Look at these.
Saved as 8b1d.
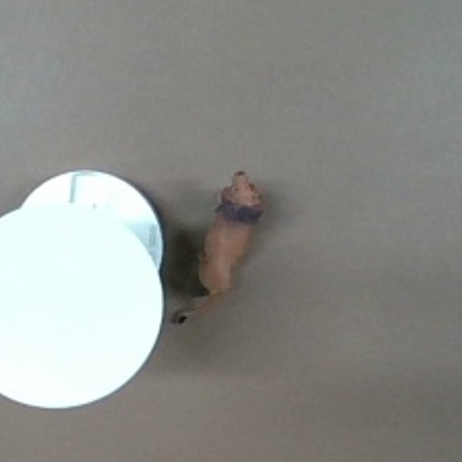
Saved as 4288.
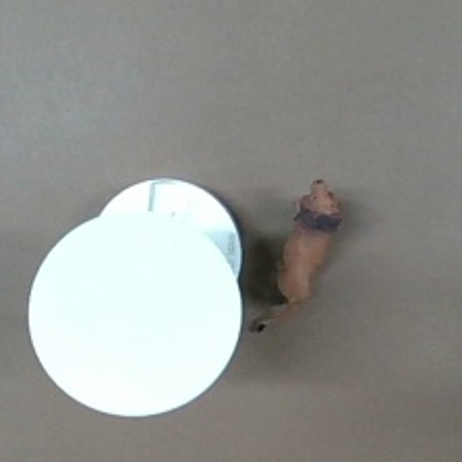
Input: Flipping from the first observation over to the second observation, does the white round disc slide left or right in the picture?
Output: right
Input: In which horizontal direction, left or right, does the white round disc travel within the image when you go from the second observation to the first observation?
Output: left
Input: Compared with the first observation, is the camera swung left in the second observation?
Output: yes
